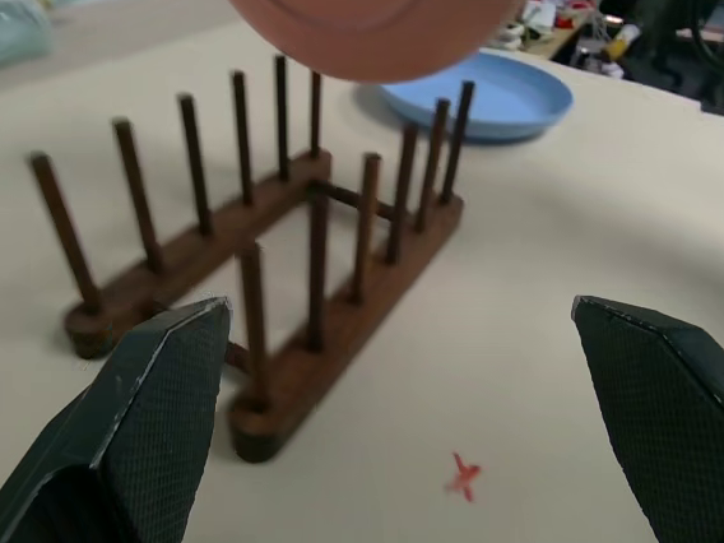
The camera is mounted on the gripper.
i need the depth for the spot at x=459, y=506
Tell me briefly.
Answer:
0.190 meters.
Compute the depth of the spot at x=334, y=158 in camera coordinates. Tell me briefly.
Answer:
0.390 meters.
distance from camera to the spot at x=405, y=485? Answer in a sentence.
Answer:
It's 0.195 meters away.
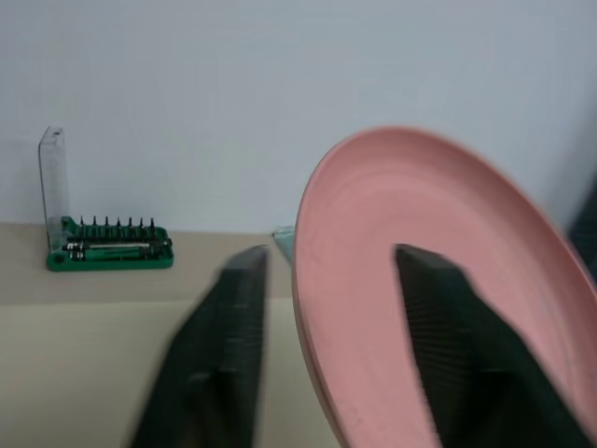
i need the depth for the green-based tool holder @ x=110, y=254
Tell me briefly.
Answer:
0.490 meters.
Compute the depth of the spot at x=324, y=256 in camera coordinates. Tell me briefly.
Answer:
0.153 meters.
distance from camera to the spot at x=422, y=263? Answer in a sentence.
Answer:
It's 0.088 meters away.
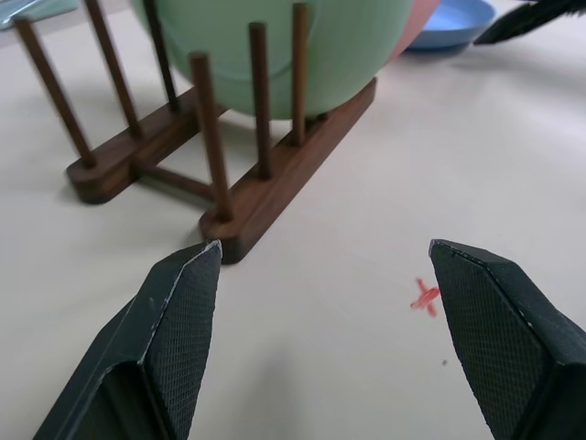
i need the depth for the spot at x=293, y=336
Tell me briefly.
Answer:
0.148 meters.
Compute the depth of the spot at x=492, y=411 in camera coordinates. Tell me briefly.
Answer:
0.073 meters.
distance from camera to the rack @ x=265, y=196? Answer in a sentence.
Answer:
It's 0.189 meters away.
